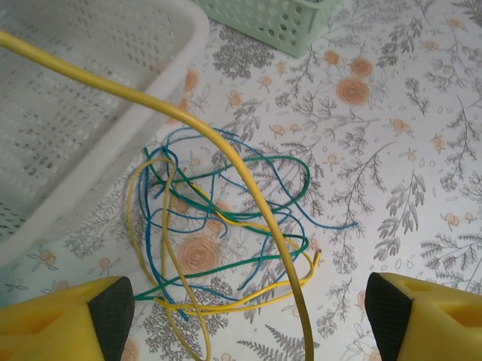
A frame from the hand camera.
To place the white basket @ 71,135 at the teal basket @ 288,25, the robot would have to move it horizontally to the right in the image.
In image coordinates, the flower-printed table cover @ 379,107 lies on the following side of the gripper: right.
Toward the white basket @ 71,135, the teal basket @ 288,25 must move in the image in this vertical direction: down.
